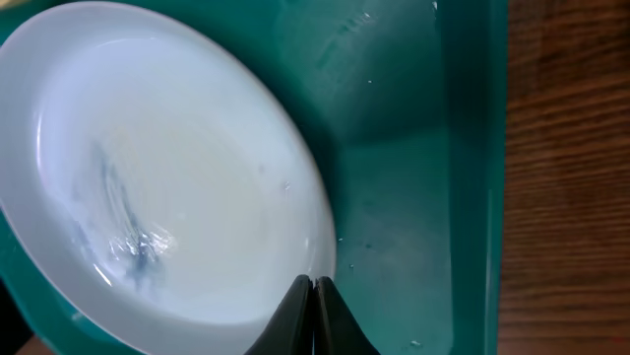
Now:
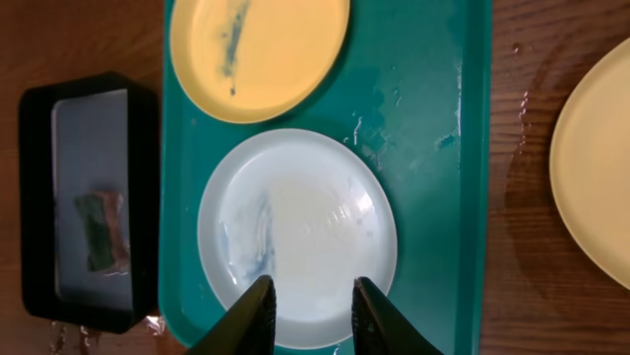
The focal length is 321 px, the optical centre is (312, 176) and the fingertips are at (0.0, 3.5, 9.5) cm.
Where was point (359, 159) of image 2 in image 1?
[230, 55]
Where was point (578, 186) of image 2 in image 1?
out of view
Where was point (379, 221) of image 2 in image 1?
[297, 162]
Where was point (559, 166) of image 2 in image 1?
out of view
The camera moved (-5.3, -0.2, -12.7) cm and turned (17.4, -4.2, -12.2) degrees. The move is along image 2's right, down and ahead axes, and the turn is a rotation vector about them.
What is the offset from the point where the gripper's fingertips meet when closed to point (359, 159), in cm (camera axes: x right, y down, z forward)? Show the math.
Same point in image 1: (230, 55)
Lens distortion: small
With the camera's turn undone = (230, 55) rotated by (-17.4, 4.2, 12.2) degrees = (275, 147)
Parallax in x = 275 − 359 = -84 px
Pixels from centre = 275 − 312 = -37 px
Depth = (focal length × move right − pixels from centre × move ahead) ÷ parallax = (321 × (-5.3) − (-37) × (-12.7)) ÷ (-84) = (-1701.3 − 469.9) ÷ (-84) = -2171.2 ÷ (-84) = 25.8 cm
Right of the camera = (x − centre x) × depth ÷ focal length = (359 − 312) × 25.8 ÷ 321 = 3.8 cm
Down from the camera = (y − centre y) × depth ÷ focal length = (159 − 176) × 25.8 ÷ 321 = -1.4 cm
From the fingertips = (right, down, depth) − fingertips = (3.8, -1.4, 25.8) − (0.0, 3.5, 9.5) = (3.8, -4.9, 16.3) cm
If I closed now, would that point be between the fingertips? no
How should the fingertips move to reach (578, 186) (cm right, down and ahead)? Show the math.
Same point in image 1: out of view, so can't triangulate
Estimated depth ≈ 20.9 cm
Right of the camera ≈ 17.6 cm
Down from the camera ≈ 0.7 cm
From the fingertips = (right, down, depth) − fingertips = (17.6, 0.7, 20.9) − (0.0, 3.5, 9.5) = (17.6, -2.8, 11.4) cm
If I closed now, would that point be between the fingertips? no
